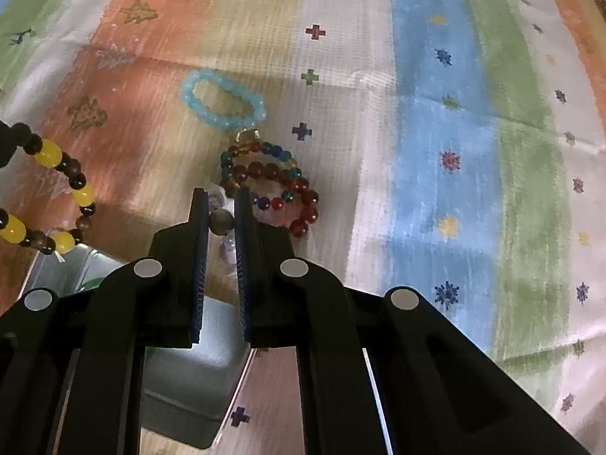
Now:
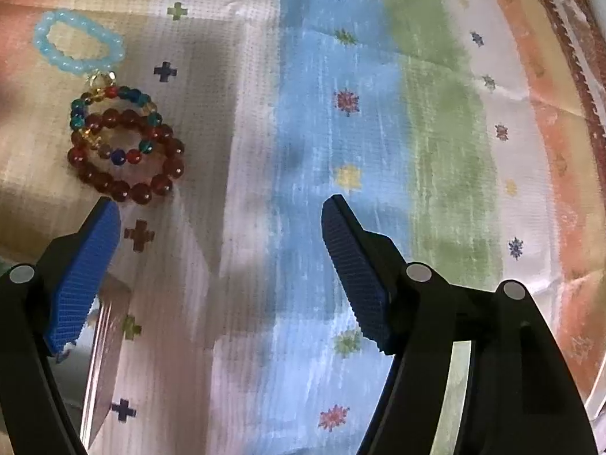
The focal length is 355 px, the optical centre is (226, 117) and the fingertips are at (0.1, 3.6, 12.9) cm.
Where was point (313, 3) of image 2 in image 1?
[423, 71]
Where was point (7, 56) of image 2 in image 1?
[154, 108]
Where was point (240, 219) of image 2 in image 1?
[360, 259]
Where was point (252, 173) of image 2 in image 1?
[372, 222]
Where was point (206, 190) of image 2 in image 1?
[335, 235]
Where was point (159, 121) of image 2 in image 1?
[299, 174]
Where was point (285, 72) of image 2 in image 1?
[401, 136]
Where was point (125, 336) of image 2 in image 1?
[255, 353]
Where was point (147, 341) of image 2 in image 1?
[271, 359]
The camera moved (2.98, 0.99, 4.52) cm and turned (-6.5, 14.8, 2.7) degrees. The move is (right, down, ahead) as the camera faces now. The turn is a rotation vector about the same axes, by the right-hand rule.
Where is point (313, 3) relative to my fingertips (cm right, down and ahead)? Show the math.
Same point in image 1: (423, 71)
Lens distortion: large, but it mostly cancels out here
Without the rotation = (423, 71) rotated by (6.5, -14.8, -2.7) degrees = (316, 29)
Parallax in y = 29 - 3 = 26 px
Pixels from centre = 29 - 117 = -88 px
Depth = (focal length * move down - pixels from centre * move ahead) / parallax = (355 * 0.99 - (-88) * 4.52) / 26 = (351.45 - (-397.76)) / 26 = 749.21 / 26 = 28.8 cm
Right of the camera: about 7.5 cm
Down from the camera: about -9.8 cm
Offset = (right, down, depth) - fingertips = (7.5, -9.8, 28.8) - (0.1, 3.6, 12.9) = (7.4, -13.4, 15.9) cm
Would closing now pinch that exact spot? no
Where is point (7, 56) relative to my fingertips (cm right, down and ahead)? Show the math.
Same point in image 1: (154, 108)
Lens distortion: too large to triangulate
Depth by eye: about 23.3 cm
Right of the camera: about -16.9 cm
Down from the camera: about -4.6 cm
Offset = (right, down, depth) - fingertips = (-16.9, -4.6, 23.3) - (0.1, 3.6, 12.9) = (-17.0, -8.2, 10.4) cm
Would closing now pinch that exact spot? no
